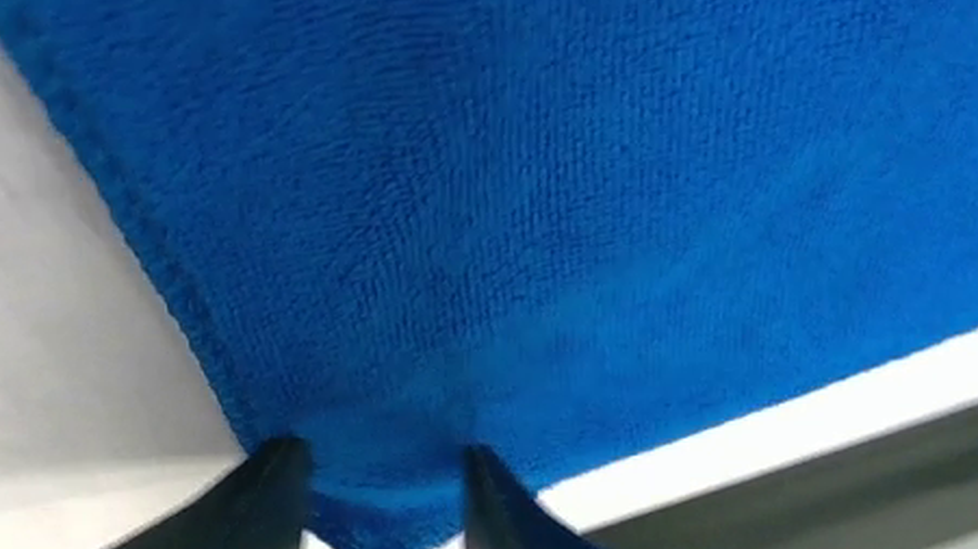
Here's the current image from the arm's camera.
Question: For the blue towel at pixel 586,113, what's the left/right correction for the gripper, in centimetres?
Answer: 2.7 cm to the right

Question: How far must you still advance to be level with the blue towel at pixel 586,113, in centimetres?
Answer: 1.1 cm

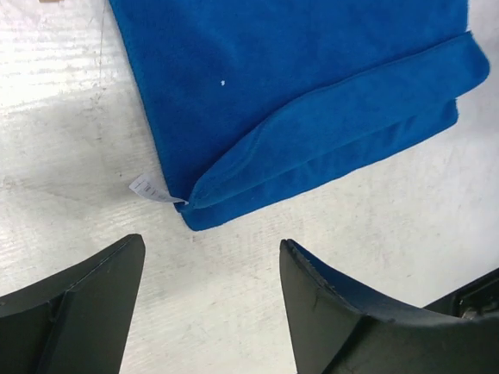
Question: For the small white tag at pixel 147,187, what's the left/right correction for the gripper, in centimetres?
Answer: 4.6 cm to the left

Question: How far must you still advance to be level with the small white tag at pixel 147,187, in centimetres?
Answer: 7.4 cm

